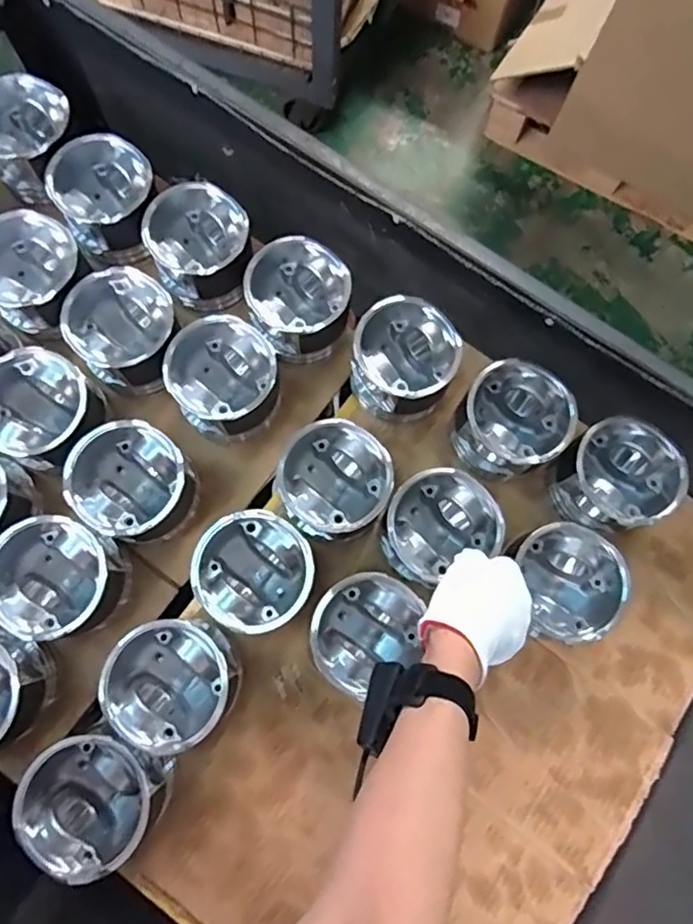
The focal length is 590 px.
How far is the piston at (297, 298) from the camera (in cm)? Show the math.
Edge pixels: (297, 235), (297, 362)
Actual size ≈ 14.5 cm
Apparent size = 362 − 235 = 127 px
Distance = focal length × actual size ÷ apparent size = 590 × 14.5 ÷ 127 = 67.4 cm
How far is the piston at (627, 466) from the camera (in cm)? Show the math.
Edge pixels: (549, 489), (688, 488)
Actual size ≈ 14.9 cm
Apparent size = √((688 − 549)² + (489 − 488)²) = 139 px
Distance = focal length × actual size ÷ apparent size = 590 × 14.9 ÷ 139 = 63.2 cm
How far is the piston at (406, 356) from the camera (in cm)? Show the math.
Edge pixels: (404, 295), (404, 419)
Actual size ≈ 14.1 cm
Apparent size = 419 − 295 = 124 px
Distance = focal length × actual size ÷ apparent size = 590 × 14.1 ÷ 124 = 67.1 cm
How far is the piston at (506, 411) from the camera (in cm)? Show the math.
Edge pixels: (454, 418), (578, 418)
Actual size ≈ 13.7 cm
Apparent size = 578 − 454 = 124 px
Distance = focal length × actual size ÷ apparent size = 590 × 13.7 ÷ 124 = 65.2 cm
